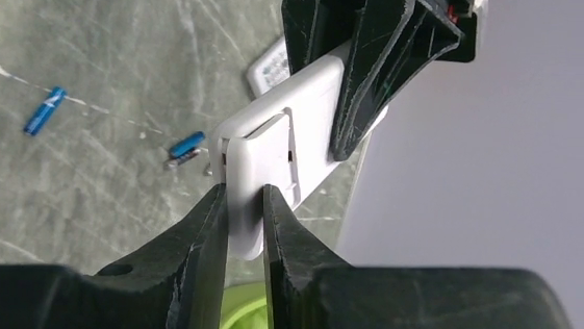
the blue battery at (44, 112) observed depth ... 31.7 centimetres
the blue battery at (44, 112) left-right relation to gripper ... left
